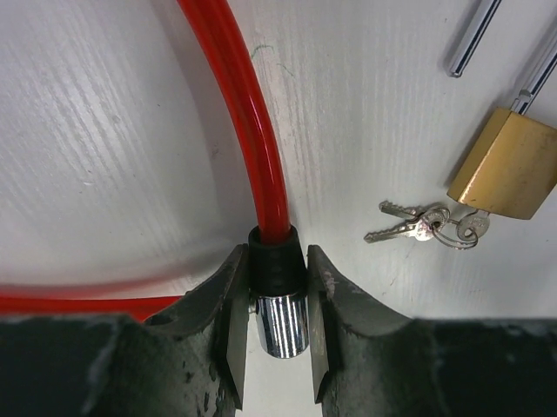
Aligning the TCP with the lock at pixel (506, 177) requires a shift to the right.
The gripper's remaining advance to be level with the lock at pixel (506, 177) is three centimetres.
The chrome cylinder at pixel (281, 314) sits fourteen centimetres from the camera.
